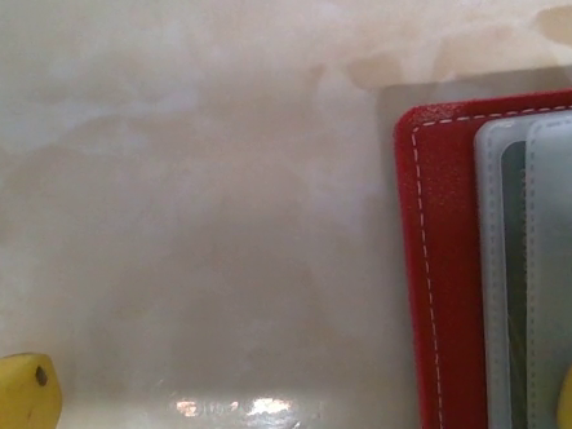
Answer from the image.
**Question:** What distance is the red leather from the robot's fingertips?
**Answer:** 5.1 cm

